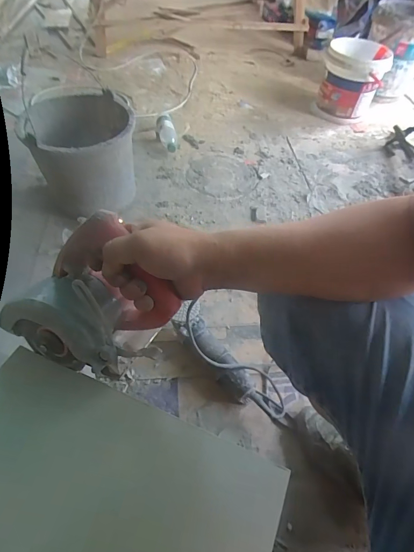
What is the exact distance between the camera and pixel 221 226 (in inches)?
41.60

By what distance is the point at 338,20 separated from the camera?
189.7cm

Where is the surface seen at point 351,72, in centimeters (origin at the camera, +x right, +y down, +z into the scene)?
(57.2, -80.4, 134.8)

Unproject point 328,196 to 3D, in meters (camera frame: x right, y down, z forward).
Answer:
(0.418, -0.274, 1.174)

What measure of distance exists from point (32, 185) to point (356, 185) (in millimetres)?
1101

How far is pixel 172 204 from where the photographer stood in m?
1.095

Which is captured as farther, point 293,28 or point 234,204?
point 293,28

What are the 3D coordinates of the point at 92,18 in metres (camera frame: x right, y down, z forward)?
(-0.534, -1.200, 1.584)

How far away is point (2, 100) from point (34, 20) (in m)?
0.848

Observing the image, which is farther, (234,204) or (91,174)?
(234,204)

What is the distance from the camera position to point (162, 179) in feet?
3.829

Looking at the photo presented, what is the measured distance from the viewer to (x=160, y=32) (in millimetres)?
1900

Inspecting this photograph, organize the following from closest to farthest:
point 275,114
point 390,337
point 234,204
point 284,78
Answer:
point 390,337 < point 234,204 < point 275,114 < point 284,78

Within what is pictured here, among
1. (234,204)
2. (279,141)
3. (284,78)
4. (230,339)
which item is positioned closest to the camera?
(230,339)

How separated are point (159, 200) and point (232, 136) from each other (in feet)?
1.619

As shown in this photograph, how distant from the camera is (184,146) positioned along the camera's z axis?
1.311 meters

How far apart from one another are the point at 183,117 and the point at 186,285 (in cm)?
126.3

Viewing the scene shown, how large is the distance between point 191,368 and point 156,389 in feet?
0.281

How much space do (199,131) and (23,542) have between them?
1.360m

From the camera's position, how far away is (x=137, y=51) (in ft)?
5.965

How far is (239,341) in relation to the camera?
0.810 meters

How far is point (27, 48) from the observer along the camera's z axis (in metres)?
1.735

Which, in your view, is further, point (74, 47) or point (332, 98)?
point (74, 47)
